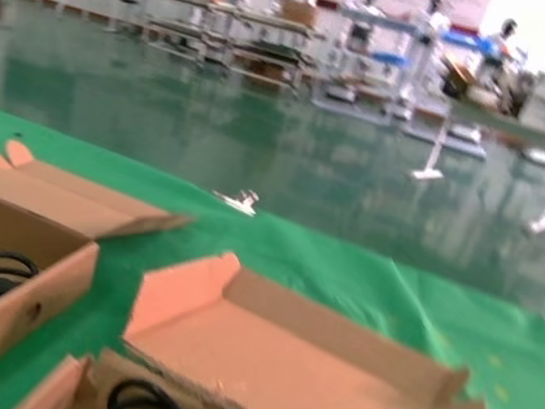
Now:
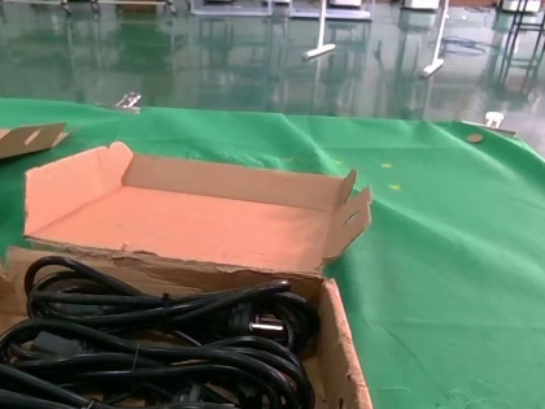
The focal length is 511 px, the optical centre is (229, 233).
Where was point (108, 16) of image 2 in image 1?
[234, 82]
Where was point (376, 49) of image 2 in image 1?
[481, 188]
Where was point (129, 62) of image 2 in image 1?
[238, 129]
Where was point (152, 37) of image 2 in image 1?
[267, 112]
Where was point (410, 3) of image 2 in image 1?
[529, 152]
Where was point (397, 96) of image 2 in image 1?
[491, 239]
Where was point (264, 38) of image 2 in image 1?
[373, 144]
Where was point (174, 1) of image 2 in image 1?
[298, 87]
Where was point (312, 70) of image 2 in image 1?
[411, 190]
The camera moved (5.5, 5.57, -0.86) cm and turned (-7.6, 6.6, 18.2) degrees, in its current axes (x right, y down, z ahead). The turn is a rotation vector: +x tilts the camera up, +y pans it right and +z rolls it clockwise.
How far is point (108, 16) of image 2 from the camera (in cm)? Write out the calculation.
In image 1: (234, 82)
Lens distortion: small
Without the rotation = (234, 82) rotated by (7.6, -6.6, -18.2) degrees = (113, 20)
Shift in x = 113 − 108 = 5 px, too small to triangulate
Depth ≈ 442.8 cm
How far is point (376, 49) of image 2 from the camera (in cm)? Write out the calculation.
In image 1: (481, 188)
Lens distortion: small
Without the rotation = (481, 188) rotated by (7.6, -6.6, -18.2) degrees = (382, 56)
Shift in y = 56 − 49 = 7 px, too small to triangulate
Depth ≈ 348.8 cm
